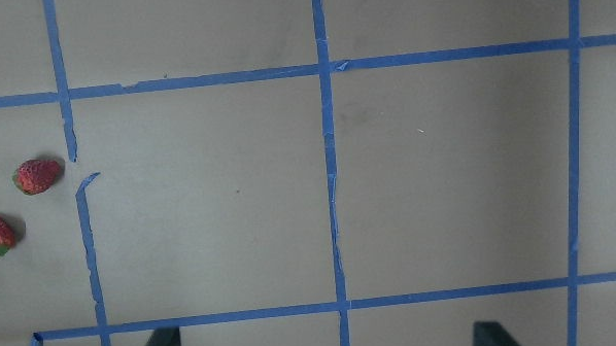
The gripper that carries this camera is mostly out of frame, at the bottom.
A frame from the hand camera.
<question>Camera distance of the strawberry seen at 33,177 (cm)? Digits only.</question>
<answer>43.2</answer>
<question>how much left or right till im lined up with the strawberry seen at 33,177
Report lengths in cm.</question>
<answer>left: 24.5</answer>
<question>What is the up/down distance the TCP must travel in the tool frame to align with the strawberry seen at 33,177 (cm)?</question>
<answer>up: 1.6</answer>
